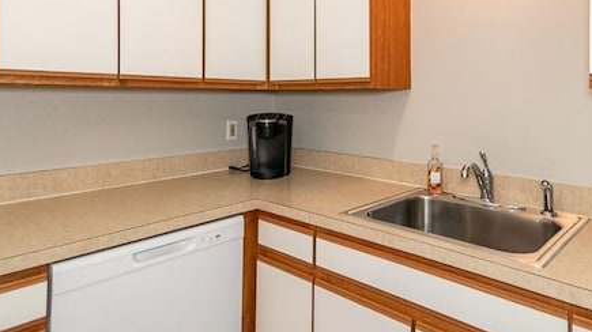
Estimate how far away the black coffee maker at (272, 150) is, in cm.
204.7
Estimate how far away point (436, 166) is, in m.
1.753
